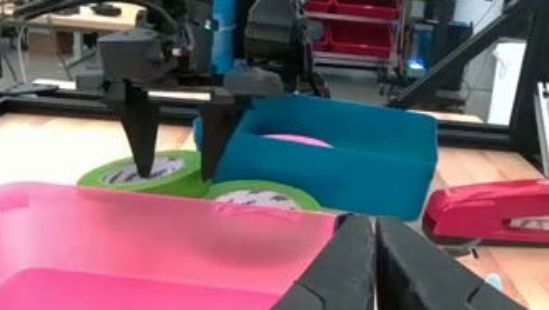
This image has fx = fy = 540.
[INFO] sensor-to-pixel (499, 187) distance: 49.4 centimetres
[INFO] range pixel (47, 170) to pixel (493, 224): 46.0 centimetres
[INFO] pixel (283, 289) distance from viewpoint: 40.0 centimetres
[INFO] pixel (416, 210) depth from viewpoint: 52.0 centimetres
[INFO] depth to pixel (448, 209): 48.3 centimetres
[INFO] camera-to-pixel (493, 224) distance: 48.5 centimetres
[INFO] depth reading for pixel (533, 120): 73.7 centimetres
[INFO] pixel (47, 170) camera distance: 59.7 centimetres
